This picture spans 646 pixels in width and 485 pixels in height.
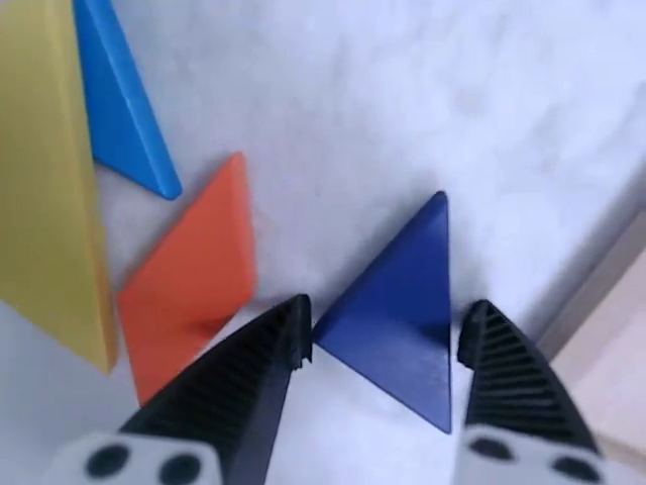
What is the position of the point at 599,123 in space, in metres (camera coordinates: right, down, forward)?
(0.057, -0.026, 0.098)

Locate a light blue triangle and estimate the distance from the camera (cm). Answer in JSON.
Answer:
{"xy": [117, 101], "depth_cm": 9.3}

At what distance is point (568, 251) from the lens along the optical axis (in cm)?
10.9

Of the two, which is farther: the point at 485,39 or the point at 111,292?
the point at 111,292

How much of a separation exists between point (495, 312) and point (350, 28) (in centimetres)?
7.0

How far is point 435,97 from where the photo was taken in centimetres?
9.8

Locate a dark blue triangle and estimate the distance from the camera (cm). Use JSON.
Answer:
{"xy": [398, 303], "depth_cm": 10.8}

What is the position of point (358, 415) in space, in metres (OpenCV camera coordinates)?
(0.007, 0.049, 0.129)

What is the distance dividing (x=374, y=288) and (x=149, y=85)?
6.7 cm

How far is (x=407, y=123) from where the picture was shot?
0.100m

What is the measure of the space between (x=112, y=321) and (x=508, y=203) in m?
0.101

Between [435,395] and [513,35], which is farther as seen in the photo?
[435,395]

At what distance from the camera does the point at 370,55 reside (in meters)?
0.095

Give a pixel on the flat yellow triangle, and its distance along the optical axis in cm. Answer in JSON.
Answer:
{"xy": [45, 181], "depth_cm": 9.3}

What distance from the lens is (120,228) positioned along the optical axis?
112mm

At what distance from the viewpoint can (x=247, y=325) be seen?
103mm

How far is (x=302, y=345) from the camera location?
0.110 meters

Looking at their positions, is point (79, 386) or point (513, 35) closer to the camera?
point (513, 35)

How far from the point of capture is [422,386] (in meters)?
0.117

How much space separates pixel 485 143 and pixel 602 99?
2.5 cm
